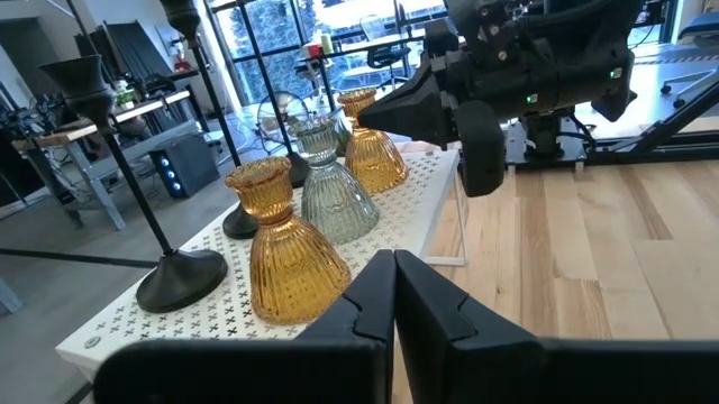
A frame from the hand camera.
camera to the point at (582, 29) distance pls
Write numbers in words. twenty-six centimetres
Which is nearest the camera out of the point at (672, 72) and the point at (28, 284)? the point at (28, 284)
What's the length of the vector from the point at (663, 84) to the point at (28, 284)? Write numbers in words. five hundred eleven centimetres
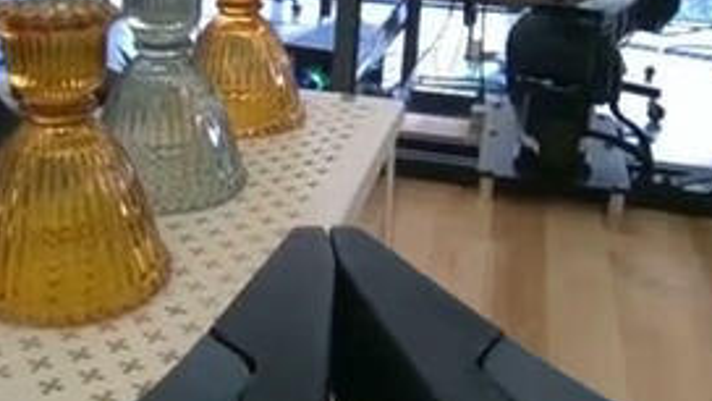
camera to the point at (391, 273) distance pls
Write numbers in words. nine centimetres
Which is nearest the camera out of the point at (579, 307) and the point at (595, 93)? the point at (579, 307)
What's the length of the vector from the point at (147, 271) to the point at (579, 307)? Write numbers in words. forty-one centimetres
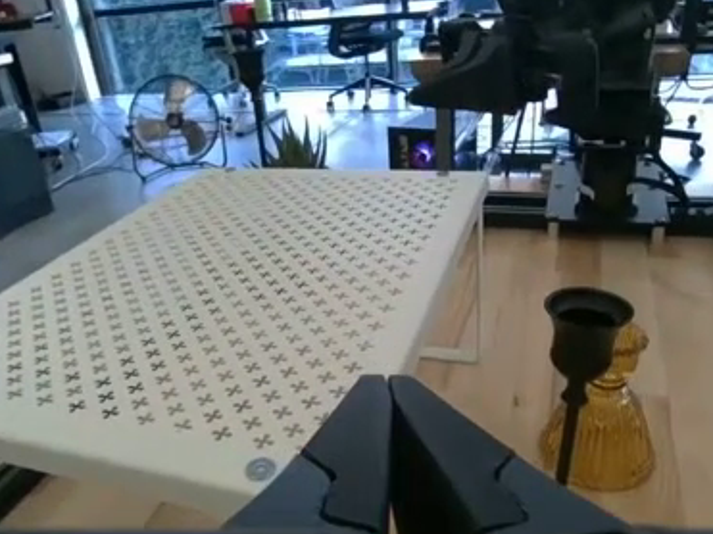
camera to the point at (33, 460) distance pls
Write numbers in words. twenty-two centimetres
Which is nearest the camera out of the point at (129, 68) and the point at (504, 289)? the point at (504, 289)
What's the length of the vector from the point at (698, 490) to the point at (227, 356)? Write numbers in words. thirty centimetres
